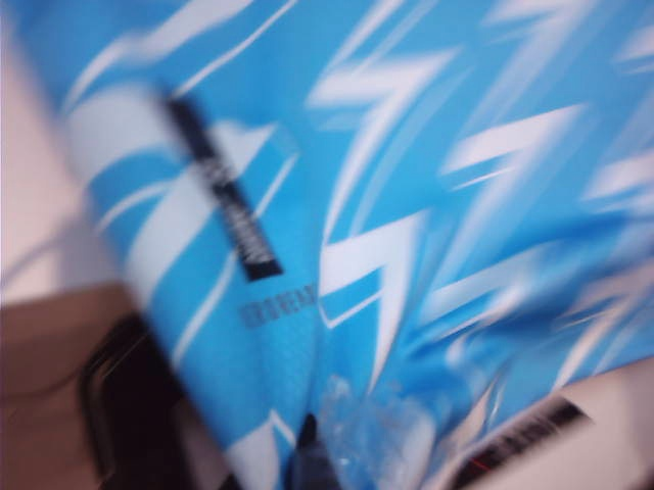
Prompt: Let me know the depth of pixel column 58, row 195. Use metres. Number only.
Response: 0.182

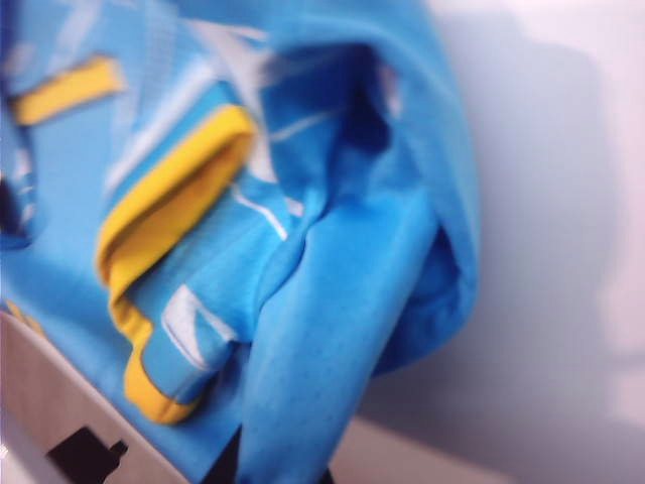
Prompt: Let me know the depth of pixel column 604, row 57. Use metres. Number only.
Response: 0.100

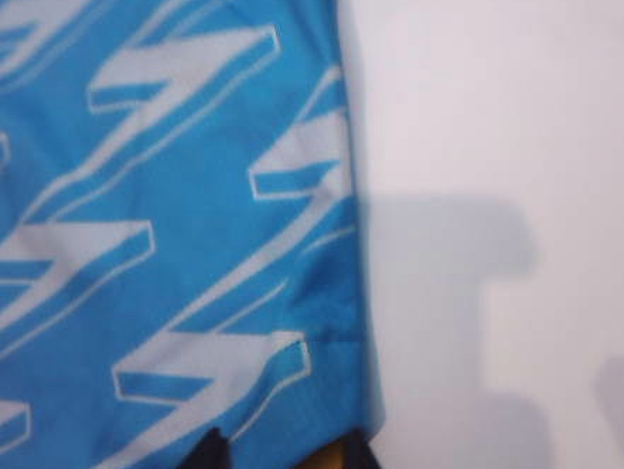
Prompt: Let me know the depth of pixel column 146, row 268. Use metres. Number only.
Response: 0.258

